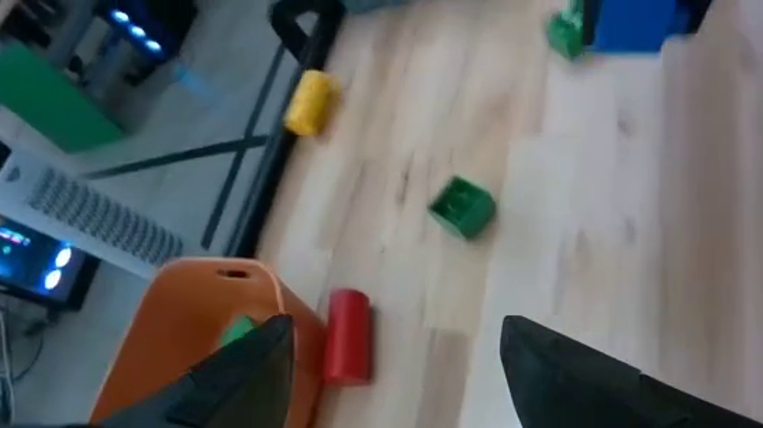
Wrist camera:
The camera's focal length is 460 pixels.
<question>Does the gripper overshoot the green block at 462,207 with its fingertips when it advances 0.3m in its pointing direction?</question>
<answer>Yes</answer>
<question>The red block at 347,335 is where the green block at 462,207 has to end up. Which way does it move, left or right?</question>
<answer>Left</answer>
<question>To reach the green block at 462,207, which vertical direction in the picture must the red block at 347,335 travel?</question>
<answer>Up</answer>
